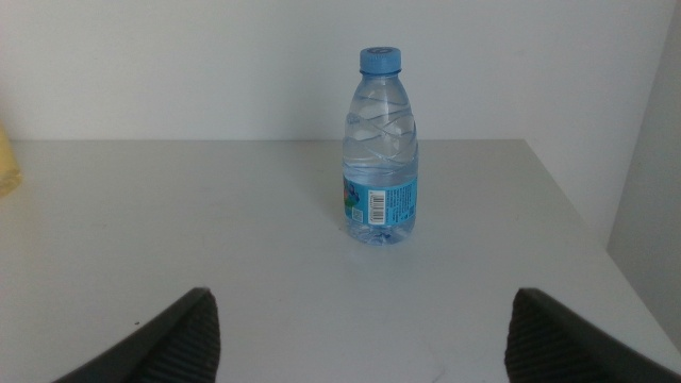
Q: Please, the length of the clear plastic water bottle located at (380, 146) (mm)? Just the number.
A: 160
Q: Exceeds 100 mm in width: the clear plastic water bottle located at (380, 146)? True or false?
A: False.
